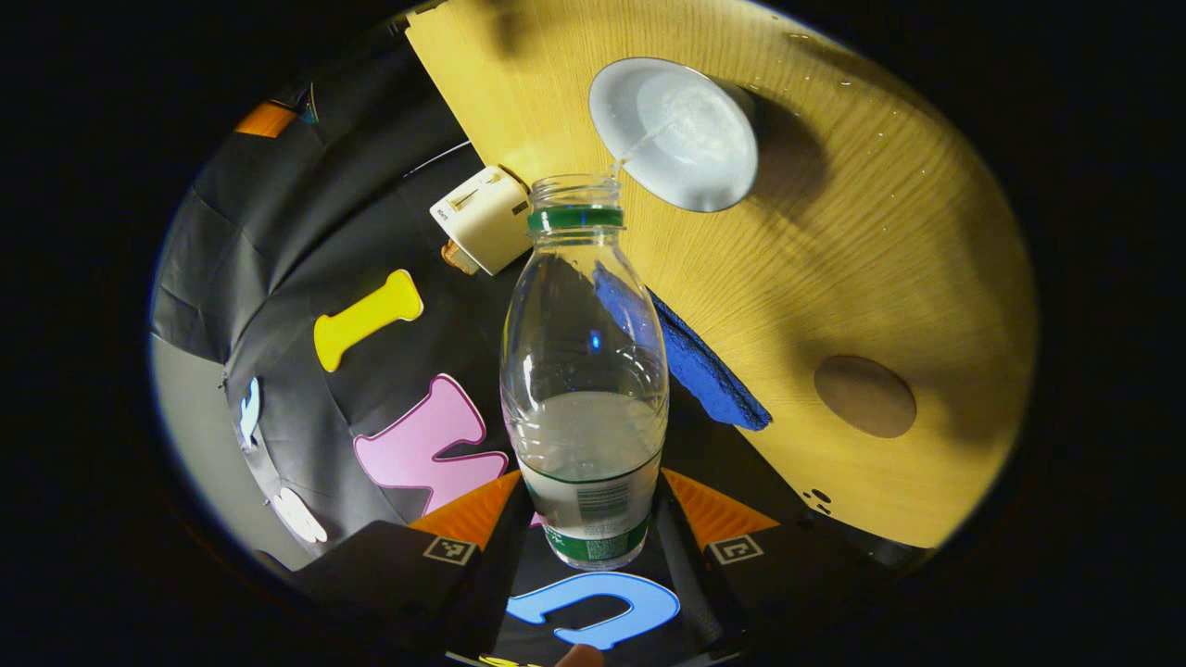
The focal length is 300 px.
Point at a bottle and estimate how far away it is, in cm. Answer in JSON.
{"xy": [584, 389], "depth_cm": 8.6}
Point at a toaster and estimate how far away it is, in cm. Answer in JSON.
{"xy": [483, 218], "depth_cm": 43.1}
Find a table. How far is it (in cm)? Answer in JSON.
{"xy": [834, 278], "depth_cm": 10.9}
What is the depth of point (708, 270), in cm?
21.8
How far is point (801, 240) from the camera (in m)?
0.114
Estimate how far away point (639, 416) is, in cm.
9.2
